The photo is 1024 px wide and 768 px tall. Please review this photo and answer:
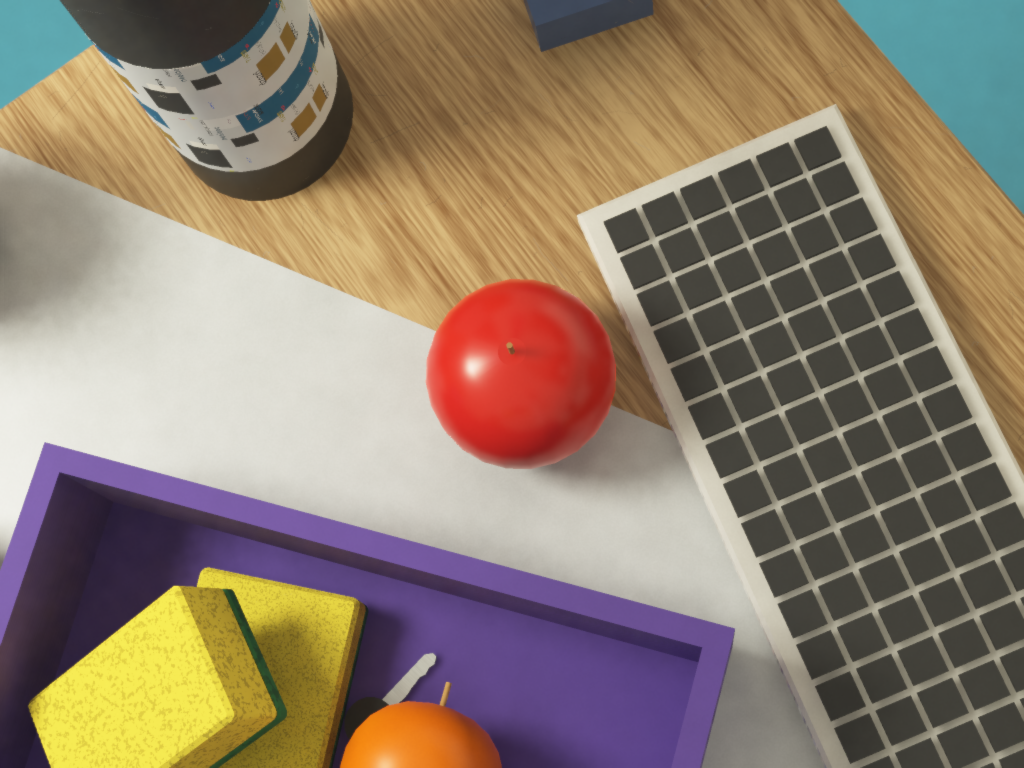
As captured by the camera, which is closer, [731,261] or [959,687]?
[959,687]

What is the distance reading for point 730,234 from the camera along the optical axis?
0.81 metres

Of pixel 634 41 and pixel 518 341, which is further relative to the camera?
pixel 634 41

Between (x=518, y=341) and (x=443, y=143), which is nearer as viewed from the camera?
(x=518, y=341)

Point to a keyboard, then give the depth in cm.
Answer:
(833, 443), 78.7 cm

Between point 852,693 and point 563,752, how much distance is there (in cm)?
12.7

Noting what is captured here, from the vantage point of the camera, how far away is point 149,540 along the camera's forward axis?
82.3cm

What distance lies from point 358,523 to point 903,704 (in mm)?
252

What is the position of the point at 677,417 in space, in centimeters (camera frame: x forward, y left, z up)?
(80.0, -7.4, -1.5)

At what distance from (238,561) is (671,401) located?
0.21 meters

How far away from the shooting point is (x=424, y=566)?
73.4cm

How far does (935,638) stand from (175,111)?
0.39 metres

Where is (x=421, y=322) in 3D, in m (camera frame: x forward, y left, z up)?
(0.839, 0.042, 0.029)

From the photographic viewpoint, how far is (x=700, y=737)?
0.71m

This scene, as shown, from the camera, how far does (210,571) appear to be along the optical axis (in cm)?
79.2

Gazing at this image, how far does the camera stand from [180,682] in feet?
2.36

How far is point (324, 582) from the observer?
81.0 centimetres

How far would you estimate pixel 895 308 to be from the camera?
2.620ft
